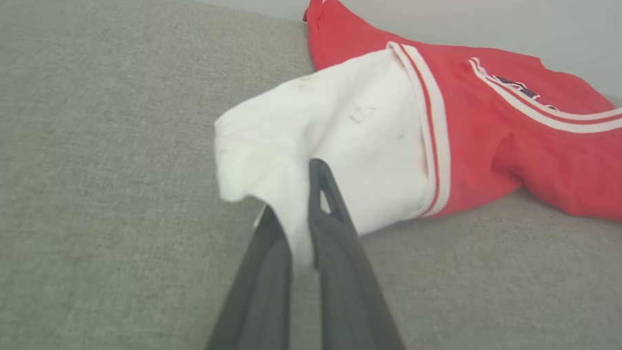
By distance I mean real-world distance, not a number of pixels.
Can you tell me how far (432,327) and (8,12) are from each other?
33.0 centimetres

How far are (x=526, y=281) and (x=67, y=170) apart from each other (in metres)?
0.23

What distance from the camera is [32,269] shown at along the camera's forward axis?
0.415ft

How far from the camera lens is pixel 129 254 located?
0.14 metres

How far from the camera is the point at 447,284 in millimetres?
163

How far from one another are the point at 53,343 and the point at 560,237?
252mm

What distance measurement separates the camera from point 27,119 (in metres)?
0.17

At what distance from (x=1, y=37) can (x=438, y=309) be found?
299 mm

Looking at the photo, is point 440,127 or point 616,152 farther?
point 616,152

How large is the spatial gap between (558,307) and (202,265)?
0.17 meters

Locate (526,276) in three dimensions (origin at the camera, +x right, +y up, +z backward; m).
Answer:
(0.113, -0.054, -0.176)

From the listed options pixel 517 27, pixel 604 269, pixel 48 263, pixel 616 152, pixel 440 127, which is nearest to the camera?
pixel 48 263

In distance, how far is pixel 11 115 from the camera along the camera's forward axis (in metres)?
0.17

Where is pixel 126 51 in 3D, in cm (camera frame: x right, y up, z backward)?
(-12.4, 8.2, -21.8)

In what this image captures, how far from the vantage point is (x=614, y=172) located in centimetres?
21.9

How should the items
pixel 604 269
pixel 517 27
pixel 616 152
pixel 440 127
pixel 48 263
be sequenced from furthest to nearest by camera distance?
1. pixel 517 27
2. pixel 616 152
3. pixel 604 269
4. pixel 440 127
5. pixel 48 263

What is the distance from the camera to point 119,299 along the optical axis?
12.8 centimetres

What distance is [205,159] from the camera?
175 mm

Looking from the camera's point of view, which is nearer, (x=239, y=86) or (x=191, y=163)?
(x=191, y=163)

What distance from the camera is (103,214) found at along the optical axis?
0.14m

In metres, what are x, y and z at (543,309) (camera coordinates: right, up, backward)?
(0.116, -0.067, -0.167)

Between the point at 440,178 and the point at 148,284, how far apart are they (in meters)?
0.13
